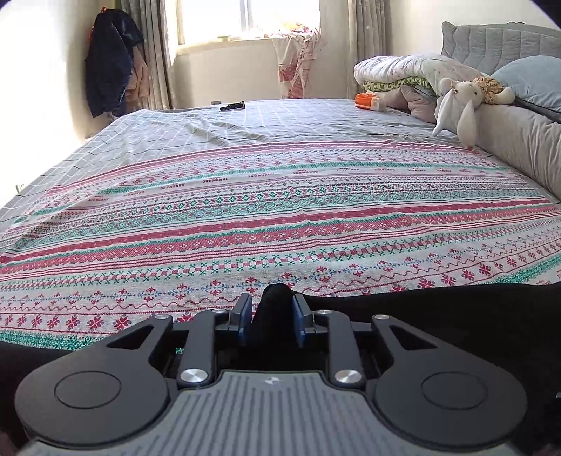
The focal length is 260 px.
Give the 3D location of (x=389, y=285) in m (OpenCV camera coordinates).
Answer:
(0.096, 0.037, 0.198)

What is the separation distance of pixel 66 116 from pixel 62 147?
259 mm

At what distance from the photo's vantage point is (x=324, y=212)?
297mm

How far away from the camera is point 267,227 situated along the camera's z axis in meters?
0.277

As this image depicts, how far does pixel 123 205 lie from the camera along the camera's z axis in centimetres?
34.8

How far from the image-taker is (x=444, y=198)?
32.1cm

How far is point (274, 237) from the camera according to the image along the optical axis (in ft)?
0.859

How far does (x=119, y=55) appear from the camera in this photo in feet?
4.598

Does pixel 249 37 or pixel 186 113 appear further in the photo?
pixel 249 37

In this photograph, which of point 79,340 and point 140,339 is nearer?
point 140,339

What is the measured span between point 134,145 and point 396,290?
788 mm

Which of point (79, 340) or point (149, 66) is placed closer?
point (79, 340)

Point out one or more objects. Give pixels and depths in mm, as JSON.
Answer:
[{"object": "white stuffed toy", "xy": [459, 105], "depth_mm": 551}, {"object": "black pants", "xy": [275, 308], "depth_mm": 147}, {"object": "dark remote", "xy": [232, 106], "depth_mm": 1096}, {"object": "orange packet", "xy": [366, 101], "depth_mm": 1010}]

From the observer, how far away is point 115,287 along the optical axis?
0.688ft

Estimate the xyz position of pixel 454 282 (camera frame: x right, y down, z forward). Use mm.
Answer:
(164, 38, 192)

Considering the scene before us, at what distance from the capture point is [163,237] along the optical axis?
271 millimetres

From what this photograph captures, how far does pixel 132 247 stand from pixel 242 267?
0.441 ft

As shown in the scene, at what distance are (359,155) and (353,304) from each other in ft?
1.240
